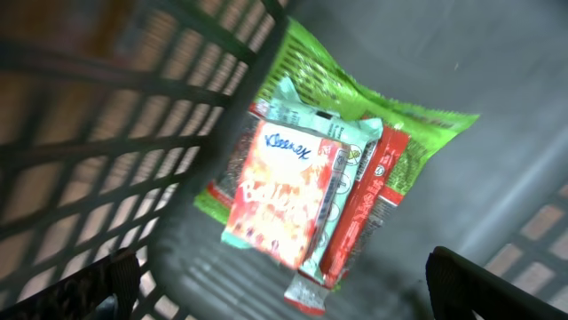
the bright green crinkled foil bag seen at 330,90 along-axis distance ahead of gripper (mm) = 131
the bright green crinkled foil bag seen at 330,90 in-plane fingertip correction (mm) = right by 32, then up by 28
